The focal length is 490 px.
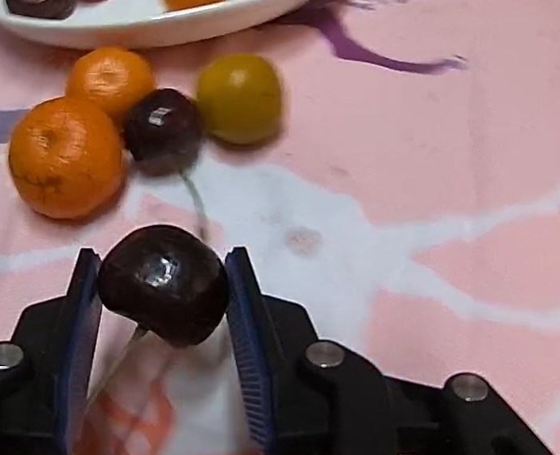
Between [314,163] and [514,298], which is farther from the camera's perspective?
[314,163]

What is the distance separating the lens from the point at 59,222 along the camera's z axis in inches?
6.86

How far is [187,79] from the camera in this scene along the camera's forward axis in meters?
0.22

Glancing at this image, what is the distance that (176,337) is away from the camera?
0.363 feet

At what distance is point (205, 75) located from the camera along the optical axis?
0.18 m

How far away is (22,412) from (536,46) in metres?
0.28

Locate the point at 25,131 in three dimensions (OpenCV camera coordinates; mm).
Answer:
(-90, -33, 155)

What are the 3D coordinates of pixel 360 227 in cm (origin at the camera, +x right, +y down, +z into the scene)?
(2.9, 0.1, 17.5)

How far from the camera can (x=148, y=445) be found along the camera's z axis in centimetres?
13.1

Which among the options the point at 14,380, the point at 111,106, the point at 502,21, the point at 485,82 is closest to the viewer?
the point at 14,380

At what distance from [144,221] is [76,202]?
0.087 feet

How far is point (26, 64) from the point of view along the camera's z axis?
8.94 inches

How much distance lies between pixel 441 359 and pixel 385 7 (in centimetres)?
19.3

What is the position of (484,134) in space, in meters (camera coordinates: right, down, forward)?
(0.091, -0.036, 0.198)

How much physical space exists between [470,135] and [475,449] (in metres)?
0.16

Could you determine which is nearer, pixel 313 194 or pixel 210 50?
pixel 313 194

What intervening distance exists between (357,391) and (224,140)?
128 millimetres

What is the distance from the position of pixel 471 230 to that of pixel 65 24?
188mm

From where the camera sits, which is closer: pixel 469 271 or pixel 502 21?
pixel 469 271

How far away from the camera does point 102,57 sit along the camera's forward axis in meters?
0.18

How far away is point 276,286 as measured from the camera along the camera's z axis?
16.2 cm

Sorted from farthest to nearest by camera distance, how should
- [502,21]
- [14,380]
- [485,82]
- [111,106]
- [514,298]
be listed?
[502,21] > [485,82] > [111,106] > [514,298] > [14,380]

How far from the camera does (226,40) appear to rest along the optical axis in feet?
0.77
